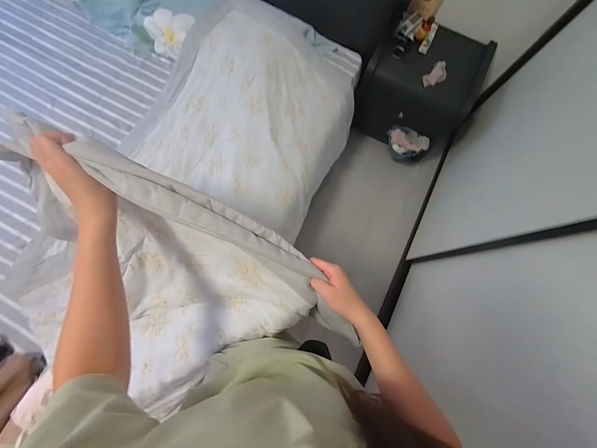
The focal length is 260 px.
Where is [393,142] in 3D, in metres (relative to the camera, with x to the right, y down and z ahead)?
(0.486, -0.419, 1.313)

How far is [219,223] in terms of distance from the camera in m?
0.359

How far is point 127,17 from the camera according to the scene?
3.472 feet

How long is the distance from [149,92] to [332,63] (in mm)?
742

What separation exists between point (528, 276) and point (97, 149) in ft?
3.067

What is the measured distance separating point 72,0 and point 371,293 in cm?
185.4

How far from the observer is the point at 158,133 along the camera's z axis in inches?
36.72

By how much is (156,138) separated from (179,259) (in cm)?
62.2

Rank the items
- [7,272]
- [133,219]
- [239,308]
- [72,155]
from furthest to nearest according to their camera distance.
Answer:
[7,272] → [239,308] → [133,219] → [72,155]

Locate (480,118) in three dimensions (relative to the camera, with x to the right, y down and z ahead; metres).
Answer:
(0.890, -0.514, 1.251)

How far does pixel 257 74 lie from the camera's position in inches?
36.25

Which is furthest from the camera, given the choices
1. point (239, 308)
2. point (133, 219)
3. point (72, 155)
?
point (239, 308)

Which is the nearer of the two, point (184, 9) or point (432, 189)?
point (184, 9)

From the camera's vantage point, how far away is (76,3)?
1.046 meters

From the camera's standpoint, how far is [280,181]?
0.894m

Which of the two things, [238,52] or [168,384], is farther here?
[238,52]

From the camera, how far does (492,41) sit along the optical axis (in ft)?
3.833

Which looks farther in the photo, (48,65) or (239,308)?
(48,65)

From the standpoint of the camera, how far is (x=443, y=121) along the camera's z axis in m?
1.199

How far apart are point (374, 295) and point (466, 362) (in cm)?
59.5

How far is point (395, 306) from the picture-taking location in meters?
1.259

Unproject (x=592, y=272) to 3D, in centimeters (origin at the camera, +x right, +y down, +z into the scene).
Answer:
(55.9, 9.3, 48.6)

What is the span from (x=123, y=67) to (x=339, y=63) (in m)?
0.885
